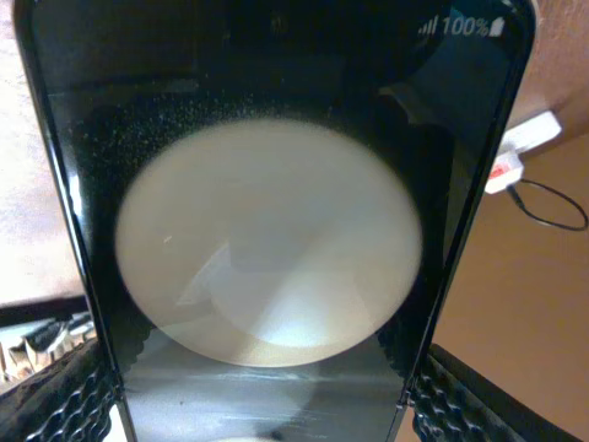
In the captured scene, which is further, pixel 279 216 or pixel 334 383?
pixel 334 383

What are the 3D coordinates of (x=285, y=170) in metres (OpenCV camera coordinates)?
(-0.002, -0.008, 0.066)

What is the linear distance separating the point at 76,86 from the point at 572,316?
3.049 ft

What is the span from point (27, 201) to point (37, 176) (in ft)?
0.098

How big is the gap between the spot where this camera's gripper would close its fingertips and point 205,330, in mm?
21

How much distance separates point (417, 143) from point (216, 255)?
0.040 meters

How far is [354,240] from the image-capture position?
72mm

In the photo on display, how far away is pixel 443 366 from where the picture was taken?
8.4 centimetres

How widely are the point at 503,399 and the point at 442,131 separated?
0.046m

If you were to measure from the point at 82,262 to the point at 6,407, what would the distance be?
0.026 m

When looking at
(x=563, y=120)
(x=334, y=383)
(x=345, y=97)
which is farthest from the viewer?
(x=563, y=120)

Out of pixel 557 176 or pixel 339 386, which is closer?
pixel 339 386

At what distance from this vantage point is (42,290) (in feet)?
1.214

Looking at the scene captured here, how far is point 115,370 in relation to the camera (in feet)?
0.286

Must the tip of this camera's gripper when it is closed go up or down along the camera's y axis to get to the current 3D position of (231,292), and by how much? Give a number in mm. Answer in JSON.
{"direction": "up", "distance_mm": 20}

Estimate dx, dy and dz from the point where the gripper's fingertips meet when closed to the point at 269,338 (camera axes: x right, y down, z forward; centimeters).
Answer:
(0.2, -1.0, -1.3)

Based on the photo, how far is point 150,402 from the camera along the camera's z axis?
0.305 ft

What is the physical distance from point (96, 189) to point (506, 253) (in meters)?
0.894

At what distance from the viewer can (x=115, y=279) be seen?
75 mm

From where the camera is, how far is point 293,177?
0.218ft

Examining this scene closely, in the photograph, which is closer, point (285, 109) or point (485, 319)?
point (285, 109)

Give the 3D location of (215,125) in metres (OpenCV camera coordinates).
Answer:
(-0.013, -0.015, 0.063)

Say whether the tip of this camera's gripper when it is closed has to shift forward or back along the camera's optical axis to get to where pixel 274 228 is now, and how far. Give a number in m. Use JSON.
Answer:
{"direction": "back", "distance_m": 0.025}

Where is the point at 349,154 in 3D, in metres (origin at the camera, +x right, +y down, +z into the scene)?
(0.009, -0.011, 0.065)

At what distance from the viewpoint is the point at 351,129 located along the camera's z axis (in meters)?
0.064

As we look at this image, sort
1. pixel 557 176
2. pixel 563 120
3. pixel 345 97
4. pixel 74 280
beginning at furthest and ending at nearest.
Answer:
pixel 557 176
pixel 563 120
pixel 74 280
pixel 345 97

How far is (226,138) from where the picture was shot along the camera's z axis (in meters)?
0.064
